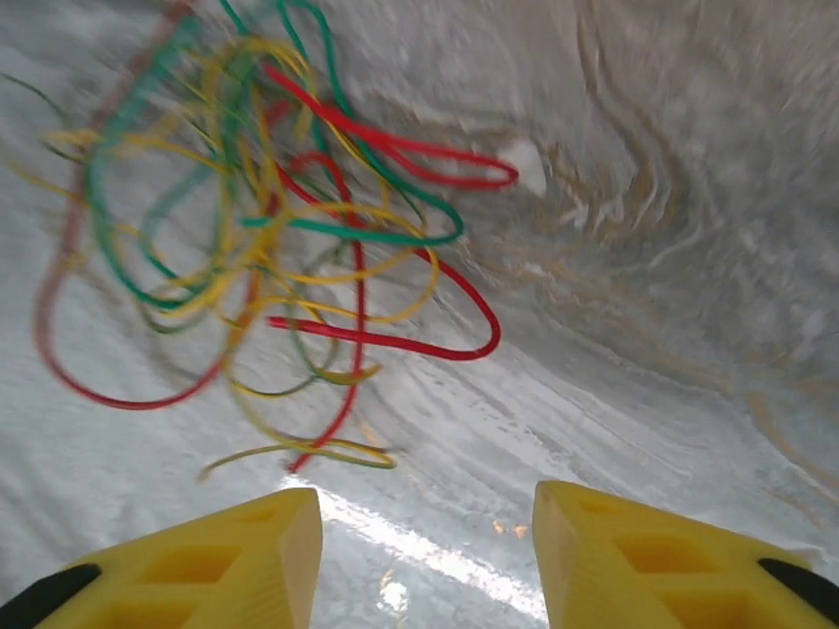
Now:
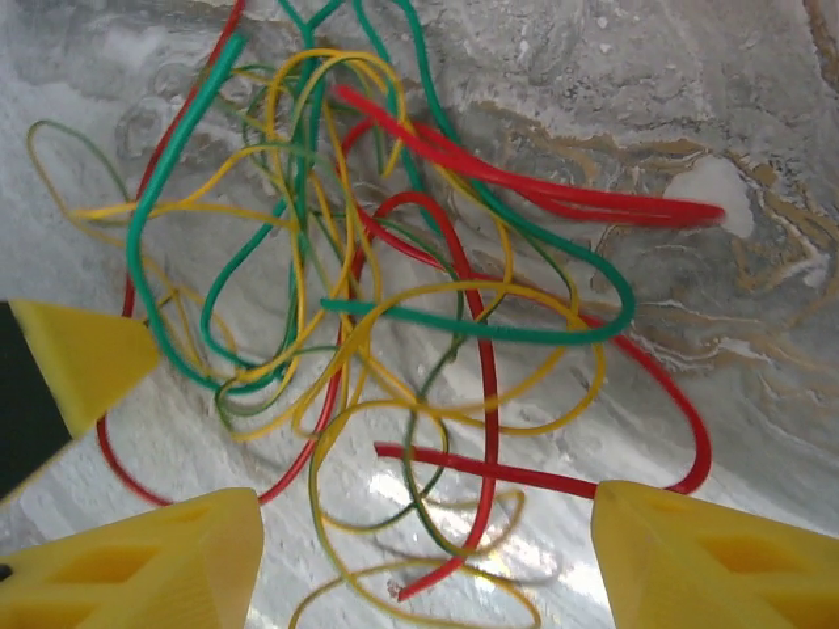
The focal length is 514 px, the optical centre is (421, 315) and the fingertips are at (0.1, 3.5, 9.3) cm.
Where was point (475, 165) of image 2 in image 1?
[362, 129]
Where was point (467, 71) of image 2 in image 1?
[363, 68]
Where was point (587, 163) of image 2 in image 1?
[443, 140]
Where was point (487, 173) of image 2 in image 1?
[370, 133]
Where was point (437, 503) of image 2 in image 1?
[324, 376]
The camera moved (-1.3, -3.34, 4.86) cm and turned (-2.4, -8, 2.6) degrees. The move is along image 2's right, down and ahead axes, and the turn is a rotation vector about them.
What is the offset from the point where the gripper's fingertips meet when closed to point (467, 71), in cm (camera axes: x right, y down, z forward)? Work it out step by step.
Same point in image 1: (363, 68)
Lens distortion: small
Without the rotation = (363, 68) rotated by (2.4, 8, -2.6) degrees = (423, 44)
Disparity in x = 423 - 467 = -44 px
Pixels from centre = 423 - 421 = 2 px
Depth = (focal length * move right - pixels from centre * move ahead) / disparity = (514 * (-1.3) - 2 * 4.86) / (-44) = (-668.2 - 9.72) / (-44) = -677.92 / (-44) = 15.4 cm
Right of the camera = (x - centre x) * depth / focal length = (467 - 421) * 15.4 / 514 = 1.4 cm
Down from the camera = (y - centre y) * depth / focal length = (71 - 315) * 15.4 / 514 = -7.3 cm
Offset = (right, down, depth) - fingertips = (1.4, -7.3, 15.4) - (0.1, 3.5, 9.3) = (1.3, -10.8, 6.1) cm
Between the fingers? no
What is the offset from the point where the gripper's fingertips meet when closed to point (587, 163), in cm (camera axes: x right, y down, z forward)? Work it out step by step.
Same point in image 1: (443, 140)
Lens distortion: small
Without the rotation = (443, 140) rotated by (2.4, 8, -2.6) degrees = (508, 110)
Disparity in x = 508 - 587 = -79 px
Pixels from centre = 508 - 421 = 87 px
Depth = (focal length * move right - pixels from centre * move ahead) / disparity = (514 * (-1.3) - 87 * 4.86) / (-79) = (-668.2 - 422.82) / (-79) = -1091.02 / (-79) = 13.8 cm
Right of the camera = (x - centre x) * depth / focal length = (587 - 421) * 13.8 / 514 = 4.5 cm
Down from the camera = (y - centre y) * depth / focal length = (163 - 315) * 13.8 / 514 = -4.1 cm
Offset = (right, down, depth) - fingertips = (4.5, -4.1, 13.8) - (0.1, 3.5, 9.3) = (4.4, -7.6, 4.5) cm
Between the fingers? no
